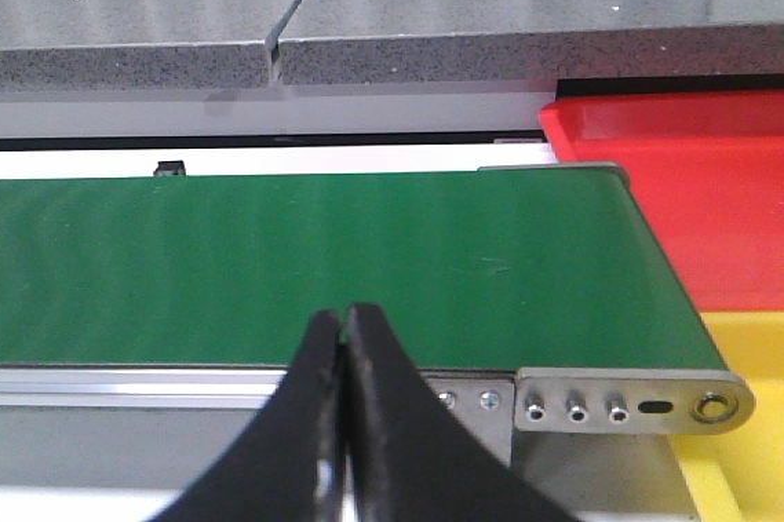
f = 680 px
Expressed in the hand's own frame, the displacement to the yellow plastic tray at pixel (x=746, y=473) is 16.5 cm to the right, 14.4 cm down and 12.5 cm forward.
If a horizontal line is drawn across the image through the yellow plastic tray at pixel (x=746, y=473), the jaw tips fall above it.
